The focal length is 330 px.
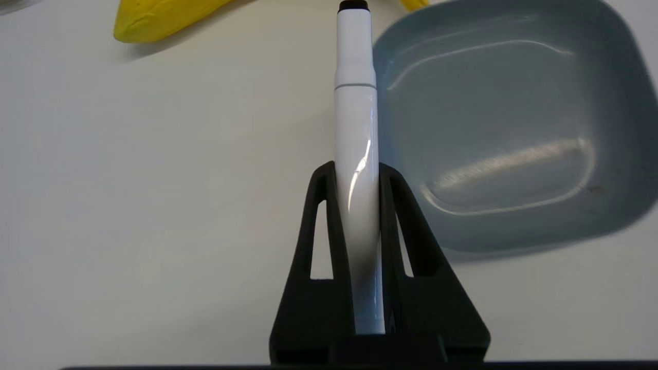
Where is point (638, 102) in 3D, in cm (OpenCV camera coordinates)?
(15.1, -4.3, 16.4)

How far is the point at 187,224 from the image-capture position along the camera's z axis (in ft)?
0.676

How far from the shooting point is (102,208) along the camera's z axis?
0.708 feet

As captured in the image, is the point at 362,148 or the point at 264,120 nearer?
the point at 362,148

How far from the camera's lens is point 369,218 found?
10.8 cm

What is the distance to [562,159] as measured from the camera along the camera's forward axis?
17.8 cm

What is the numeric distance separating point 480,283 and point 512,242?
2.8 cm

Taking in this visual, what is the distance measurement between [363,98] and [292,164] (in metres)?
0.098

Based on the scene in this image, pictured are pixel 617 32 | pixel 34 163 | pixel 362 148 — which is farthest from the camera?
pixel 34 163

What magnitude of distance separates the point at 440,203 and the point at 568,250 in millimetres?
72

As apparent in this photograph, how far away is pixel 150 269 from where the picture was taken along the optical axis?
0.669 feet

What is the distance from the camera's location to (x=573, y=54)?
0.605 feet

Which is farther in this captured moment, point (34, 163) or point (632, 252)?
point (34, 163)

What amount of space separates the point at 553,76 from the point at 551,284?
11.6 cm

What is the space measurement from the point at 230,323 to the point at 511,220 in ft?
0.547

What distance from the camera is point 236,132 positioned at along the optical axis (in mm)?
213

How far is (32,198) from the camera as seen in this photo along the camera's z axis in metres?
0.224

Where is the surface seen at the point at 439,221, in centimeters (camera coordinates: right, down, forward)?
(5.7, 1.7, 17.7)

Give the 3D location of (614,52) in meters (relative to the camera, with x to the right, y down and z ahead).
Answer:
(0.145, -0.071, 0.171)

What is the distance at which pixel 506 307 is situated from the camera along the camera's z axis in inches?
6.83

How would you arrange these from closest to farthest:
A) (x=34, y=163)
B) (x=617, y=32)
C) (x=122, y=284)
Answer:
(x=617, y=32) < (x=122, y=284) < (x=34, y=163)

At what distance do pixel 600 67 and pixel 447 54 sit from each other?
0.080m

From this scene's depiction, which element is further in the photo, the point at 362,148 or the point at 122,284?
the point at 122,284
